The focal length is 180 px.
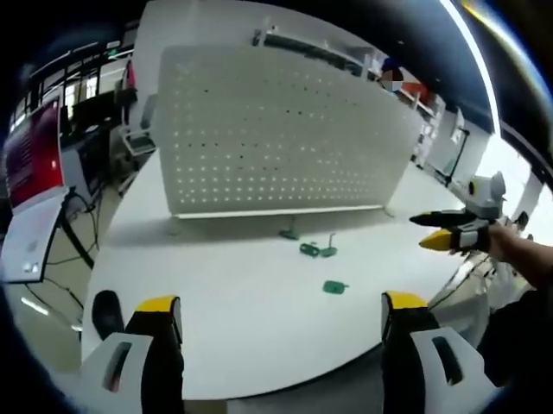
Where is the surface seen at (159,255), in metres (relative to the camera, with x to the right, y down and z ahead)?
(-0.241, 0.090, 0.305)

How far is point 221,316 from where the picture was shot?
0.815 feet

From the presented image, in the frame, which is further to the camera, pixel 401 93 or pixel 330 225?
pixel 401 93

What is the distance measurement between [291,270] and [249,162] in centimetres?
23.4

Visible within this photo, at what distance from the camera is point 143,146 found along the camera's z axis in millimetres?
1331

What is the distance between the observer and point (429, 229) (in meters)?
0.573

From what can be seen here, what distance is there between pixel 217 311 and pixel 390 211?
66.2 centimetres

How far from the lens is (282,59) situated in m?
0.245

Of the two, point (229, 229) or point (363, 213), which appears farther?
point (363, 213)

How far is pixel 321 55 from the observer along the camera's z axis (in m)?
1.993

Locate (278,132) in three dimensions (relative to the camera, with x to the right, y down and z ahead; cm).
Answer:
(-0.2, -15.6, 34.2)

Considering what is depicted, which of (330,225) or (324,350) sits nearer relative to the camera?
(324,350)

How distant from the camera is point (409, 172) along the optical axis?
3.928 feet

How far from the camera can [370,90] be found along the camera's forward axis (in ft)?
1.054

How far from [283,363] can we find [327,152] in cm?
43.0

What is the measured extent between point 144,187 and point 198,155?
0.988 ft

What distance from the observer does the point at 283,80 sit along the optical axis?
27.4 cm

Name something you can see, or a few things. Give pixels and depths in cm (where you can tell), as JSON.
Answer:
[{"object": "tall white pegboard", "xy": [276, 129], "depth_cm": 33.7}, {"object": "upright wire hook", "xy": [327, 251]}, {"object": "white table", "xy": [233, 319], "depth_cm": 24.9}]
